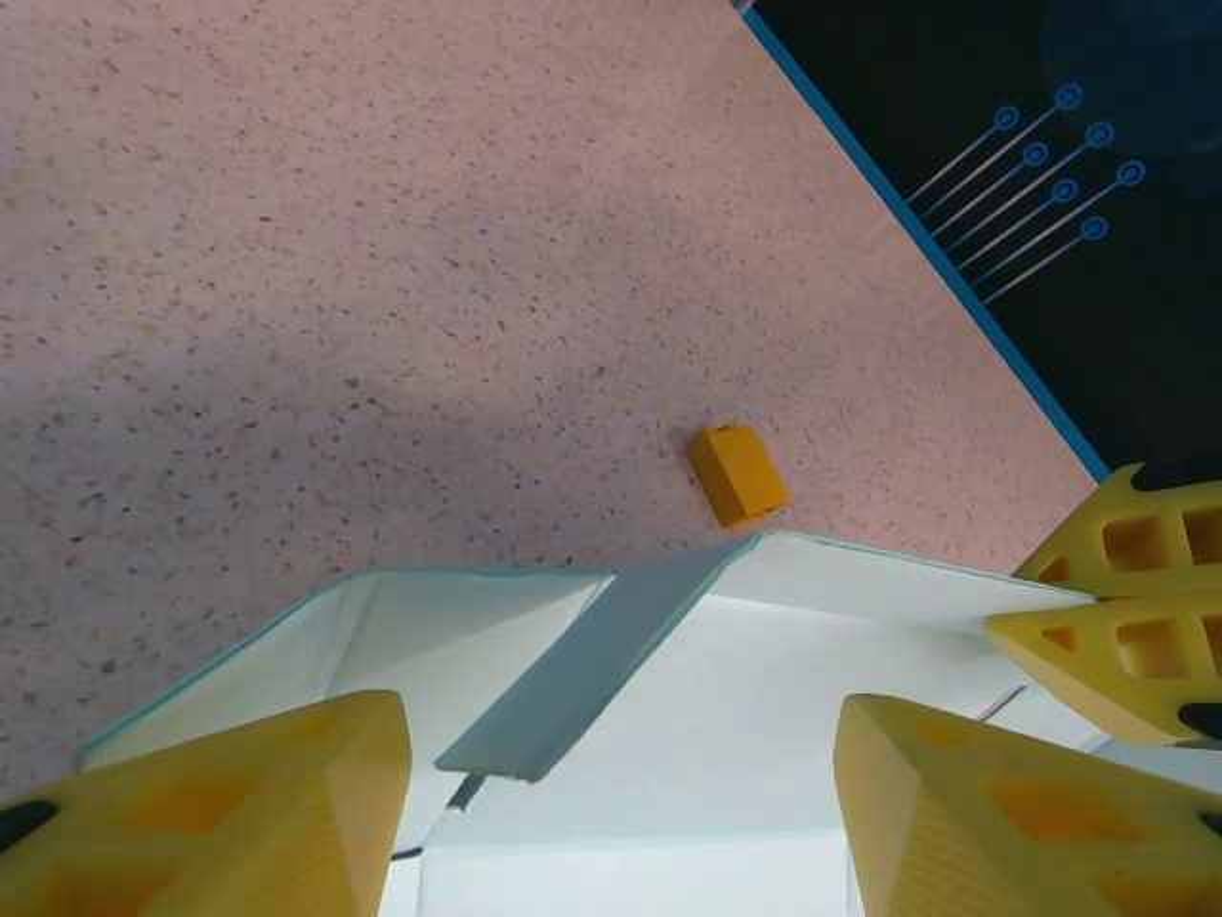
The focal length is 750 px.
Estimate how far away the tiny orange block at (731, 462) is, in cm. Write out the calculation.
True size ≈ 4.2 cm
Edges: (714, 429), (759, 518)
Apparent size = √((759 − 714)² + (518 − 429)²) = 100 px
Distance = focal length × true size ÷ apparent size = 750 × 4.2 ÷ 100 = 31.5 cm
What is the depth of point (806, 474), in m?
0.367
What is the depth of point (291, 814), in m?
0.064
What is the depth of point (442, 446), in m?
0.258
